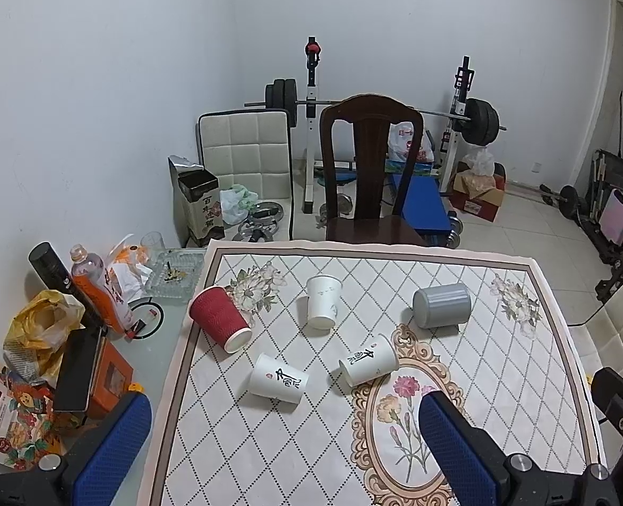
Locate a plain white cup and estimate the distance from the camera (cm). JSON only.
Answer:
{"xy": [322, 301], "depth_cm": 58.9}

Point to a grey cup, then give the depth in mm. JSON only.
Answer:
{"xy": [441, 305], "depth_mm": 569}

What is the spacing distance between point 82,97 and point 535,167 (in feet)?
10.189

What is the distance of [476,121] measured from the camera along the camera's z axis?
5.812 ft

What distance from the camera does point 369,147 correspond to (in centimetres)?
123.1

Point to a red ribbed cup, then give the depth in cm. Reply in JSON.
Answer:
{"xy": [220, 317], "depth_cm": 54.7}

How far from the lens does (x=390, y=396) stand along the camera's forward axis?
509 millimetres

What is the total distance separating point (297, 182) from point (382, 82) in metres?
0.967

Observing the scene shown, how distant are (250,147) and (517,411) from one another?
1312 mm

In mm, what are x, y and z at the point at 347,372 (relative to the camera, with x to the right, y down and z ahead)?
(61, 192, 502)

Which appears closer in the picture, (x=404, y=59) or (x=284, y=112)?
(x=284, y=112)

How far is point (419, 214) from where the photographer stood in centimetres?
173.6

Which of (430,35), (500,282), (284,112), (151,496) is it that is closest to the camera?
(151,496)

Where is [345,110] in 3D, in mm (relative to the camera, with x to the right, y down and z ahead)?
(134, -537, 1145)

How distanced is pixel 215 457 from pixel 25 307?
406 mm

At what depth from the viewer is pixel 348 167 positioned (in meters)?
2.436

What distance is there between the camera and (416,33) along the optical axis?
171.4 cm

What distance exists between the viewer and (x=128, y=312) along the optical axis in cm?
58.4

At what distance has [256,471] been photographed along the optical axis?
0.410 metres

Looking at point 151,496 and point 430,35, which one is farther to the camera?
point 430,35
